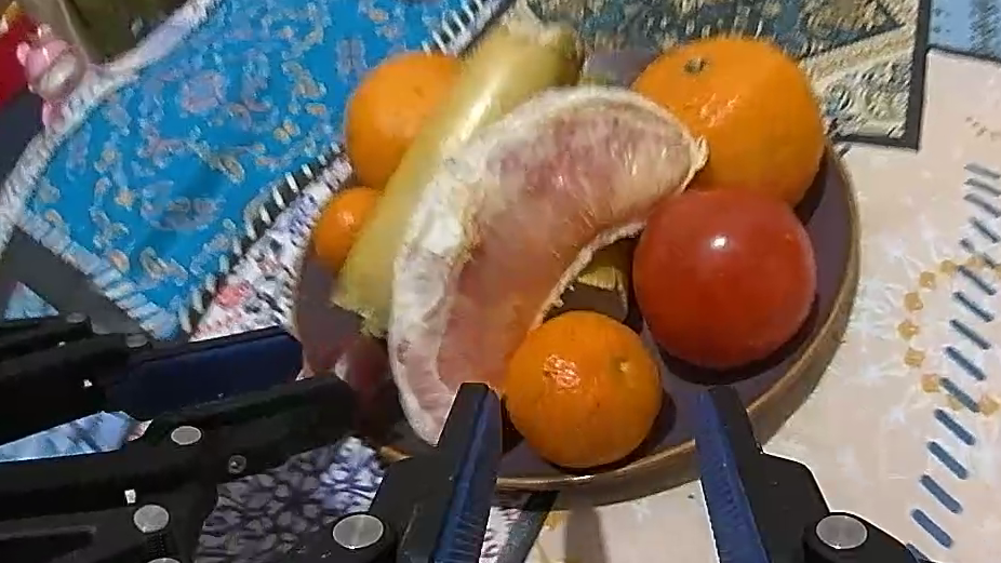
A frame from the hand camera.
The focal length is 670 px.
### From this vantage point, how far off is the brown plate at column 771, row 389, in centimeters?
~16.0 cm.

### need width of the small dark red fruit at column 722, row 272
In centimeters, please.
~4.6 cm.

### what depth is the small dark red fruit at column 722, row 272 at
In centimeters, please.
~15.9 cm.

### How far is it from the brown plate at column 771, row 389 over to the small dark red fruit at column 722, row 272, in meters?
~0.032 m.

